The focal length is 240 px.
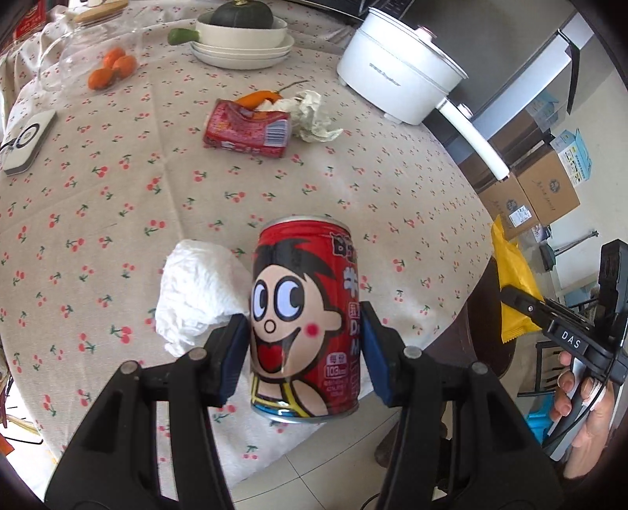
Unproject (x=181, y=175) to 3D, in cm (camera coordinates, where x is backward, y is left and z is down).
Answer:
(-19.5, 11.2, -6.5)

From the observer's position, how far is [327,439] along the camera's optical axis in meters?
0.414

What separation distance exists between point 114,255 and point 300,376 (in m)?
0.164

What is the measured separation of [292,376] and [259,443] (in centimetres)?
10.5

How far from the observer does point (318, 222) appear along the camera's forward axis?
104mm

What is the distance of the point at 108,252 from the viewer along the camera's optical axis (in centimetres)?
14.3

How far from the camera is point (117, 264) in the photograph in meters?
0.144

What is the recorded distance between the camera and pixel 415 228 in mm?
269

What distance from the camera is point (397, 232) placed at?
0.825 ft

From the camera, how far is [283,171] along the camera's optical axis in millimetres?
242

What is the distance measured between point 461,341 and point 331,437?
36.1 centimetres

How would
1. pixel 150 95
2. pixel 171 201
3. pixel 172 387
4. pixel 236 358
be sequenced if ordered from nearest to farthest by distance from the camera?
pixel 172 387 < pixel 236 358 < pixel 171 201 < pixel 150 95

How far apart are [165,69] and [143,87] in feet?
0.193

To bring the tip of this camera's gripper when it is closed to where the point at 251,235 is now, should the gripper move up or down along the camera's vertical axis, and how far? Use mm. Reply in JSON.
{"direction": "up", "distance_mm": 44}

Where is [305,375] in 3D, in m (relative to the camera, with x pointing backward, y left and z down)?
(-0.082, -0.001, 0.048)

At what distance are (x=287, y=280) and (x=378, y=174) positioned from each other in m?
0.244

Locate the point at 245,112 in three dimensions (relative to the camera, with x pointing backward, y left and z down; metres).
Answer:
(-0.210, 0.059, -0.134)

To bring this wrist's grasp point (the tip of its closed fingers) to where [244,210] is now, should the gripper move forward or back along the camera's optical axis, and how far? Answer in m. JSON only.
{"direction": "forward", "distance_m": 0.076}

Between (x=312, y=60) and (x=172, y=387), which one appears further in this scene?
(x=312, y=60)

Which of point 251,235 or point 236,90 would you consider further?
point 236,90

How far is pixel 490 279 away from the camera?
16.64 inches

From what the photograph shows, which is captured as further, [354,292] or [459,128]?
[459,128]

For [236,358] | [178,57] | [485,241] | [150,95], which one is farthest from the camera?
[485,241]

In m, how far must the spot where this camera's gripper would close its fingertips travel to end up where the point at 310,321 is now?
0.043

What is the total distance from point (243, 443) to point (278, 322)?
12.0 cm

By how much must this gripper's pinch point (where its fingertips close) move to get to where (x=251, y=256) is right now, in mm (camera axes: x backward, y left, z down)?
(-61, 42, -27)

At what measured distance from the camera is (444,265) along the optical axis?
0.262 metres
